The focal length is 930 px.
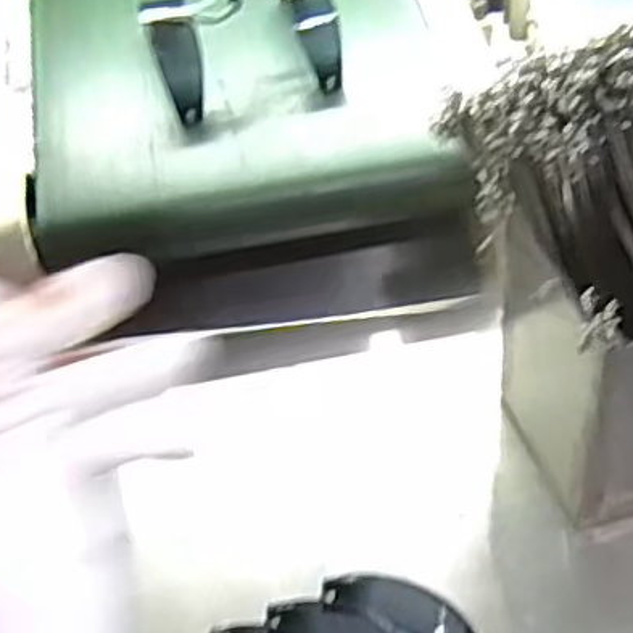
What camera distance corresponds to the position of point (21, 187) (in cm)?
86.0

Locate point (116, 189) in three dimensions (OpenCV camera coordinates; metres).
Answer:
(-0.180, -0.115, 0.864)

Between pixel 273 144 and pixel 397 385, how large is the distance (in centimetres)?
25.9

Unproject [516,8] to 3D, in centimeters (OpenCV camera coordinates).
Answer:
(22.2, -34.2, 102.2)

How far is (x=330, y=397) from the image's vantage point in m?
0.809

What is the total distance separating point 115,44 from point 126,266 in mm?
728

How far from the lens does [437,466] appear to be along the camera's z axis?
82.5 centimetres

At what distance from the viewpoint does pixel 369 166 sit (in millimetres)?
880

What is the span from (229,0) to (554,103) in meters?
0.449

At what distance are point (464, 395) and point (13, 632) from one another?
0.593 metres

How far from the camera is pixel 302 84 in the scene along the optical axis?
90.6 cm

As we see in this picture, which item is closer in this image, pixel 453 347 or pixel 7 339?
pixel 7 339

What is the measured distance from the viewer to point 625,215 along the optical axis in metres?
0.609

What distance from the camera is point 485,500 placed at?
32.39 inches

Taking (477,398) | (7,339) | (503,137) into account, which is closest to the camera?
(7,339)

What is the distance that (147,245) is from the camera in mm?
825

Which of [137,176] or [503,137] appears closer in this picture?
[503,137]

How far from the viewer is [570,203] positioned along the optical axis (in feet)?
1.819

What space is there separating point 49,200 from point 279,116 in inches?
8.94

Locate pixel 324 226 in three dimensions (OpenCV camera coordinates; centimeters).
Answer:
(0.8, -8.3, 86.1)

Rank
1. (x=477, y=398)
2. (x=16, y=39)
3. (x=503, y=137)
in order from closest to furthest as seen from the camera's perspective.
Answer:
(x=503, y=137) < (x=477, y=398) < (x=16, y=39)

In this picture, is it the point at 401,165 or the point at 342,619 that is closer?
the point at 342,619

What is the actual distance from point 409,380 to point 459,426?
63 mm
